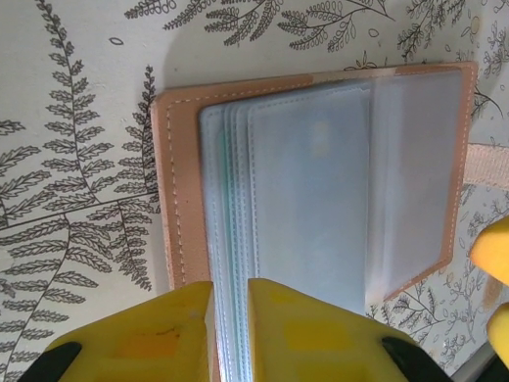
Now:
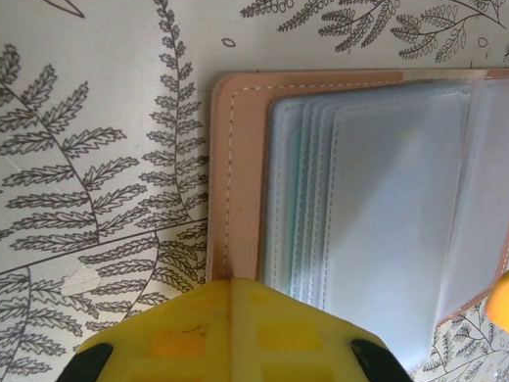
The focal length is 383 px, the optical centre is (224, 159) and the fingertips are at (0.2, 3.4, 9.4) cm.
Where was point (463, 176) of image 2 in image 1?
[375, 159]
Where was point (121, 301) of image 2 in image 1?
[37, 280]
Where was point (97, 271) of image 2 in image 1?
[9, 252]
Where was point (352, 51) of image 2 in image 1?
[242, 44]
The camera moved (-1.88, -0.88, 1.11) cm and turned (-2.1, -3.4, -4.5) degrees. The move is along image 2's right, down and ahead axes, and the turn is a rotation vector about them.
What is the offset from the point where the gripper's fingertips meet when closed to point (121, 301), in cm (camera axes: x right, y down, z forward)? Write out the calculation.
In image 1: (37, 280)
Lens distortion: small
Without the rotation = (37, 280) rotated by (2.1, 3.4, 4.5) degrees = (58, 248)
Parallax in x = 58 - 121 = -63 px
Pixels from centre = 58 - 224 = -166 px
Depth = (focal length · move right - pixels from centre · move ahead) / parallax = (383 · (-1.88) - (-166) · 1.11) / (-63) = (-720.04 - (-184.26)) / (-63) = -535.78 / (-63) = 8.5 cm
Right of the camera = (x - centre x) · depth / focal length = (121 - 224) · 8.5 / 383 = -2.3 cm
Down from the camera = (y - centre y) · depth / focal length = (301 - 159) · 8.5 / 383 = 3.2 cm
From the fingertips = (right, down, depth) - fingertips = (-2.3, 3.2, 8.5) - (0.2, 3.4, 9.4) = (-2.5, -0.2, -0.9) cm
Between the fingers? maybe
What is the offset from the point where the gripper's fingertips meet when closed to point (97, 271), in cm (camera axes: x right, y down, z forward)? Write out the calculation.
In image 1: (9, 252)
Lens distortion: small
Without the rotation = (9, 252) rotated by (2.1, 3.4, 4.5) degrees = (34, 219)
Parallax in x = 34 - 97 = -63 px
Pixels from centre = 34 - 224 = -190 px
Depth = (focal length · move right - pixels from centre · move ahead) / parallax = (383 · (-1.88) - (-190) · 1.11) / (-63) = (-720.04 - (-210.9)) / (-63) = -509.14 / (-63) = 8.1 cm
Right of the camera = (x - centre x) · depth / focal length = (97 - 224) · 8.1 / 383 = -2.7 cm
Down from the camera = (y - centre y) · depth / focal length = (271 - 159) · 8.1 / 383 = 2.4 cm
From the fingertips = (right, down, depth) - fingertips = (-2.7, 2.4, 8.1) - (0.2, 3.4, 9.4) = (-2.9, -1.0, -1.3) cm
Between the fingers? maybe
